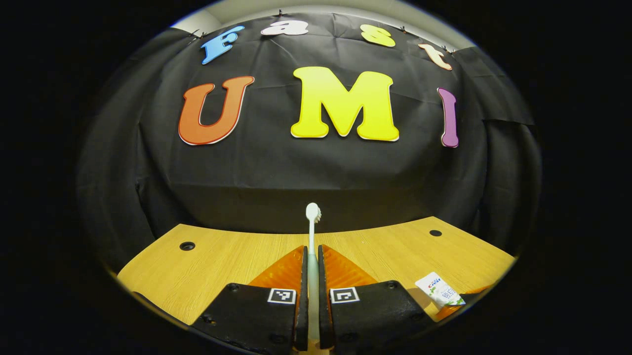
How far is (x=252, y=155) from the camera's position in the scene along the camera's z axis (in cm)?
42.4

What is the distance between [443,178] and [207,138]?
0.86 m

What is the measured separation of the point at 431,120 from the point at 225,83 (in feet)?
2.46

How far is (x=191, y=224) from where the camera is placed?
425 mm

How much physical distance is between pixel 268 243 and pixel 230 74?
0.66m

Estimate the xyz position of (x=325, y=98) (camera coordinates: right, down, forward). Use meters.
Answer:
(0.034, -0.289, 0.420)

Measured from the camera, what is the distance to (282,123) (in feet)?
1.41

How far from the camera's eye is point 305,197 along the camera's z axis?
451 mm

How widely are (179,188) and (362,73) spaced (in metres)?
0.76

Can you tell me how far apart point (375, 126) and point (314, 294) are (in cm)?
49.3

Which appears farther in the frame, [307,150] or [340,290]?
[307,150]

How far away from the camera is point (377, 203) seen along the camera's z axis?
48.1 cm

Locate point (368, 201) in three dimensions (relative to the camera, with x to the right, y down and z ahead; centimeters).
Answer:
(17.3, 7.0, 47.5)

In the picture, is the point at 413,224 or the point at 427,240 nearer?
the point at 427,240

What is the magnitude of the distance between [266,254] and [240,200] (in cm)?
19.2

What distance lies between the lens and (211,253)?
299 mm

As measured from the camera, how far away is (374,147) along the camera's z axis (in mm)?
447

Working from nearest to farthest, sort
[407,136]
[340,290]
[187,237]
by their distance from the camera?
1. [340,290]
2. [187,237]
3. [407,136]

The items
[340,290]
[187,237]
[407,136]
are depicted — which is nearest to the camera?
[340,290]

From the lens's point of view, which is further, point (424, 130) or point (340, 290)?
point (424, 130)

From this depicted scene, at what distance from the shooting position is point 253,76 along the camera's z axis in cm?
40.1

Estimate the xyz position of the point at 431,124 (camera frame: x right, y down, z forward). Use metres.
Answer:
(0.424, -0.234, 0.419)

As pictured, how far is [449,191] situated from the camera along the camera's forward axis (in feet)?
1.58
